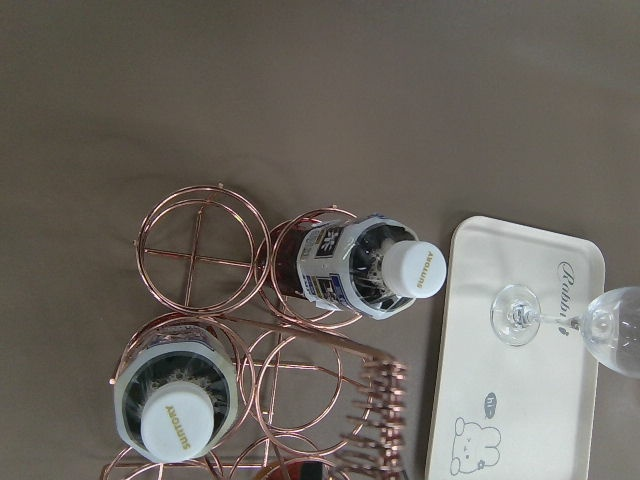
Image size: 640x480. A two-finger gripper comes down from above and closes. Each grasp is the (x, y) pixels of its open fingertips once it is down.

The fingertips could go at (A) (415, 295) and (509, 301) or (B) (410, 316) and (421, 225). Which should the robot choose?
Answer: B

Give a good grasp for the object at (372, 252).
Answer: [[401, 195], [422, 336]]

